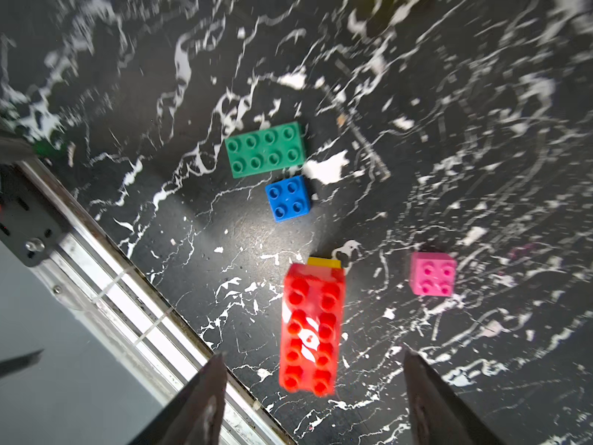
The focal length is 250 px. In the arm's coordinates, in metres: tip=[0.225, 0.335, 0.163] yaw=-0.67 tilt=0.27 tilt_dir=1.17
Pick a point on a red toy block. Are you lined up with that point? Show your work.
Red toy block: at (314, 284)
Spot straight below the gripper: (324, 319)
Offset right in the image ≈ -0.004 m
Offset up in the image ≈ 0.017 m
Image right, in the arm's axes = (cos(yaw), sin(yaw)) = (cos(-0.67), sin(-0.67)) = (0.784, -0.621)
Image up, in the arm's axes = (-sin(yaw), cos(yaw)) = (0.621, 0.784)
Move = offset right × image right + offset up × image up = -0.004 × (0.784, -0.621) + 0.017 × (0.621, 0.784) = (0.007, 0.016) m
New position = tip + move = (0.225, 0.335) + (0.007, 0.016) = (0.232, 0.351) m
Length of the move = √(0.007² + 0.016²) = 0.017 m
Lined up (within 0.02 m)? 0.017 < 0.02, so yes
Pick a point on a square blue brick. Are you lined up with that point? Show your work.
Square blue brick: at (287, 193)
Spot straight below the gripper: (324, 319)
Offset right in the image ≈ -0.038 m
Offset up in the image ≈ 0.051 m
Image right, in the arm's axes = (cos(yaw), sin(yaw)) = (cos(-0.67), sin(-0.67)) = (0.784, -0.621)
Image up, in the arm's axes = (-sin(yaw), cos(yaw)) = (0.621, 0.784)
Move = offset right × image right + offset up × image up = -0.038 × (0.784, -0.621) + 0.051 × (0.621, 0.784) = (0.002, 0.064) m
New position = tip + move = (0.225, 0.335) + (0.002, 0.064) = (0.227, 0.399) m
Length of the move = √(0.002² + 0.064²) = 0.064 m
Lined up (within 0.02 m)? 0.064 ≥ 0.02, so no
